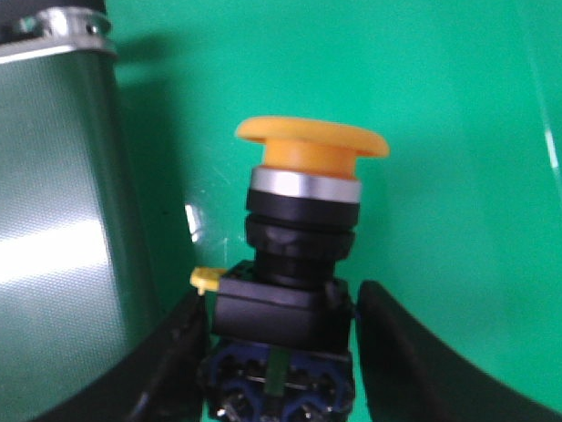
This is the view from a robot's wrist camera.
Question: Report the depth value at the point at (x=111, y=102). (Unit: meters) A rough figure will do. Use a full sentence.
Answer: The scene depth at the point at (x=111, y=102) is 0.18 metres.

Question: The point at (x=431, y=89) to the point at (x=469, y=195), how far, in meters? A rough figure will do. Use a full sentence.
Answer: The point at (x=469, y=195) lies at a distance from the point at (x=431, y=89) of about 0.06 metres.

Question: depth from camera for the point at (x=431, y=89)
(Unit: meters) A rough figure will do. Use a full sentence.
Answer: From the lens, the point at (x=431, y=89) is about 0.23 metres away.

Question: How far away from the viewer does the point at (x=469, y=195) sit, in meters? A rough figure will do. Use a full sentence.
Answer: Along the camera's viewing axis, the point at (x=469, y=195) is 0.23 metres out.

